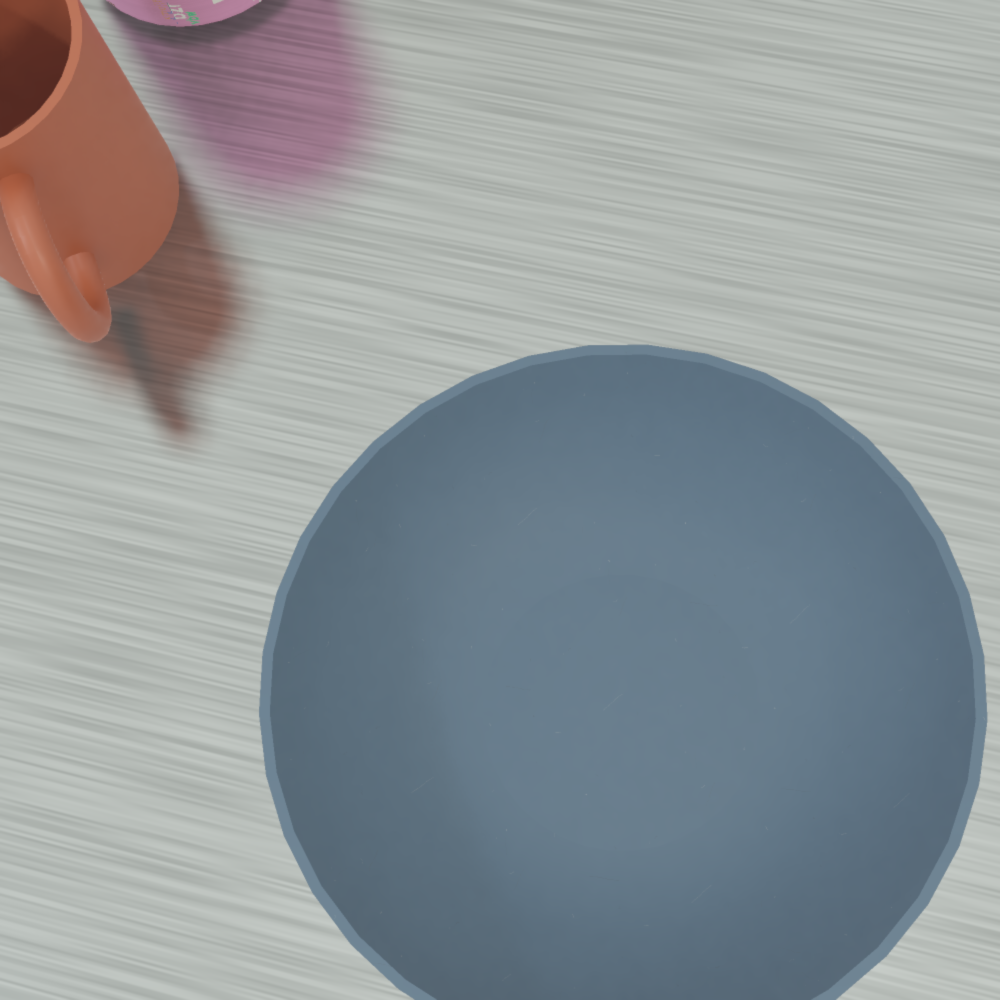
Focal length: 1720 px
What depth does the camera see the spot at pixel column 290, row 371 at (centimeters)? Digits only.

54.1

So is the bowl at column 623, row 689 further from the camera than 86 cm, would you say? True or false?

False

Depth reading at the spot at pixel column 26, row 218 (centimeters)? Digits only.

46.9

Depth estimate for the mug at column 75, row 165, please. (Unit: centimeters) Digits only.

48.9

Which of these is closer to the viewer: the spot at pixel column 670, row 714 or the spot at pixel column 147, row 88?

spot at pixel column 670, row 714

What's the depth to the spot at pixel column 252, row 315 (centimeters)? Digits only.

54.7

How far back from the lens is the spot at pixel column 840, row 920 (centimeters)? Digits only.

45.2

